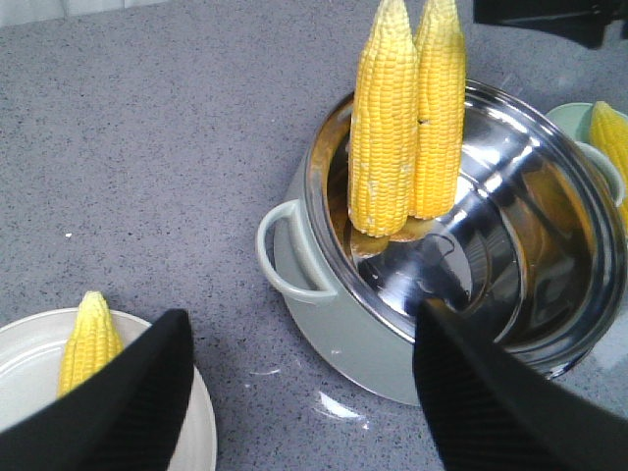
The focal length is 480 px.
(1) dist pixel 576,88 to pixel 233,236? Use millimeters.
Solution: Around 509 mm, point to point.
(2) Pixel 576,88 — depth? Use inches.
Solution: Depth: 25.6 in.
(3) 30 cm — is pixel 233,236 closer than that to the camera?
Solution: no
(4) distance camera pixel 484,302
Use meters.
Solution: Its depth is about 0.408 m.
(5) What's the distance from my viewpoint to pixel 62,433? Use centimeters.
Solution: It's about 6.6 cm away.
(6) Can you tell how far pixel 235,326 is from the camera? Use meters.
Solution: 0.407 m, roughly.
